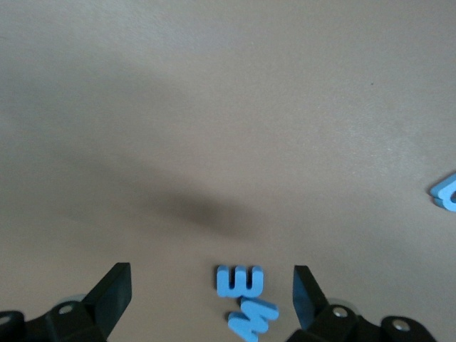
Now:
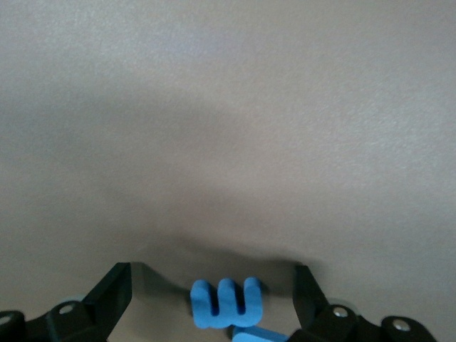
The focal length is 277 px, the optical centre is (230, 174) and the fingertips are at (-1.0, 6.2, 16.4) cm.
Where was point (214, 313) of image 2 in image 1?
[231, 287]
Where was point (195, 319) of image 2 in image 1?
[218, 290]
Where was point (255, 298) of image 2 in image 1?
[259, 279]
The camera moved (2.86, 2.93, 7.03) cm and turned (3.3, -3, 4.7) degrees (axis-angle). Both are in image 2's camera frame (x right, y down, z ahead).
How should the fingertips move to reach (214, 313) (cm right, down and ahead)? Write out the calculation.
In image 1: (231, 287)
Lens distortion: small
With the camera's turn undone = (231, 287) rotated by (-3.3, 3, -4.7) degrees = (256, 305)
Shift in x = 256 − 214 = 42 px
Pixels from centre = 256 − 230 = 26 px
Depth = (focal length × move right − pixels from centre × move ahead) / shift = (277 × 2.86 − 26 × 7.03) / 42 = (792.22 − 182.78) / 42 = 609.44 / 42 = 14.5 cm
Right of the camera = (x − centre x) × depth / focal length = (214 − 230) × 14.5 / 277 = -0.8 cm
Down from the camera = (y − centre y) × depth / focal length = (313 − 174) × 14.5 / 277 = 7.3 cm
Offset = (right, down, depth) − fingertips = (-0.8, 7.3, 14.5) − (-1.0, 6.2, 16.4) = (0.2, 1.1, -1.9) cm
Between the fingers? yes
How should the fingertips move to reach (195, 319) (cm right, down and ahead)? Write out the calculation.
In image 1: (218, 290)
Lens distortion: small
With the camera's turn undone = (218, 290) rotated by (-3.3, 3, -4.7) degrees = (243, 309)
Shift in x = 243 − 195 = 48 px
Pixels from centre = 243 − 230 = 13 px
Depth = (focal length × move right − pixels from centre × move ahead) / shift = (277 × 2.86 − 13 × 7.03) / 48 = (792.22 − 91.39) / 48 = 700.83 / 48 = 14.6 cm
Right of the camera = (x − centre x) × depth / focal length = (195 − 230) × 14.6 / 277 = -1.8 cm
Down from the camera = (y − centre y) × depth / focal length = (319 − 174) × 14.6 / 277 = 7.6 cm
Offset = (right, down, depth) − fingertips = (-1.8, 7.6, 14.6) − (-1.0, 6.2, 16.4) = (-0.8, 1.4, -1.8) cm
Between the fingers? maybe
